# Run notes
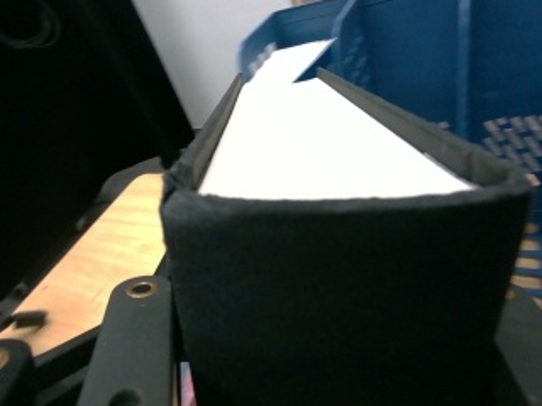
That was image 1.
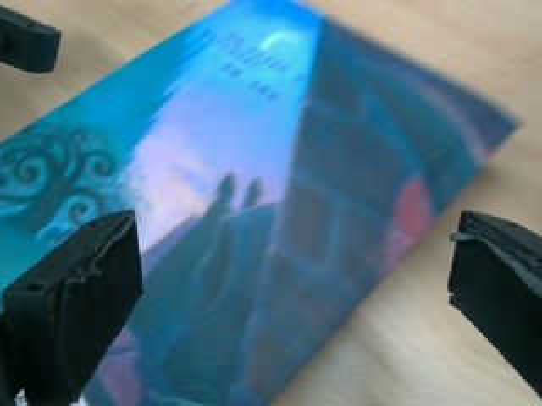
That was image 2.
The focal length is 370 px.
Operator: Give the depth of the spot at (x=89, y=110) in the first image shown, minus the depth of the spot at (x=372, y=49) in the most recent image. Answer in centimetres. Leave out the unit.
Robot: 144.8
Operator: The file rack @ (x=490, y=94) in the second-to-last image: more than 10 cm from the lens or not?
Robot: Yep
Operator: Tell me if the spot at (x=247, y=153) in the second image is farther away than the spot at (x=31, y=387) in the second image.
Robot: Yep
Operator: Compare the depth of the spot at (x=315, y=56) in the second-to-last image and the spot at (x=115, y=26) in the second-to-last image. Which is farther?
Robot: spot at (x=115, y=26) in the second-to-last image
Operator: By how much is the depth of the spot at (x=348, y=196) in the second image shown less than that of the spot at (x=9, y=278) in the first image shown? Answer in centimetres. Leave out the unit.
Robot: 129.6
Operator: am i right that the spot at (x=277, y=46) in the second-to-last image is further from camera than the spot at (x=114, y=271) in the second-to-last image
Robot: Nope
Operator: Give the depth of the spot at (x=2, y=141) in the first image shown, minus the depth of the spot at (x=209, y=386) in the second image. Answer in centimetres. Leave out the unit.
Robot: 121.2
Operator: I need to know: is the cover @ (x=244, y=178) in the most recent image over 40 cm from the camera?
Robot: Nope
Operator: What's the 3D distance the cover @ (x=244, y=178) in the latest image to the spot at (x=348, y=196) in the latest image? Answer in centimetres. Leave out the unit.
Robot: 4.6
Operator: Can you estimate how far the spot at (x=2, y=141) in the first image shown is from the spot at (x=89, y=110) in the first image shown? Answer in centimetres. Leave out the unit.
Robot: 39.2
